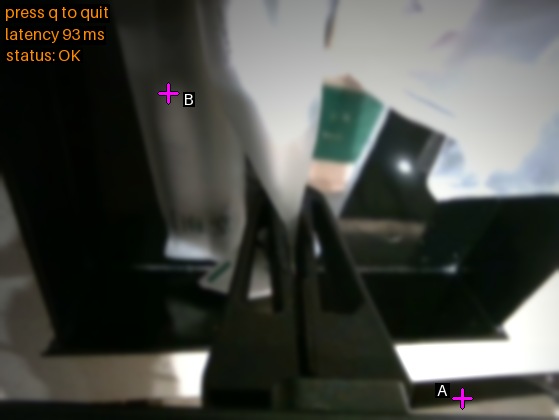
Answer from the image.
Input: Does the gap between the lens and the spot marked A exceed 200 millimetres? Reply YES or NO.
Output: YES
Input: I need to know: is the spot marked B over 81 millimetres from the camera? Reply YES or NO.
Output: YES
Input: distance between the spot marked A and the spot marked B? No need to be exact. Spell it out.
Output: Four hundred eighty-nine millimetres
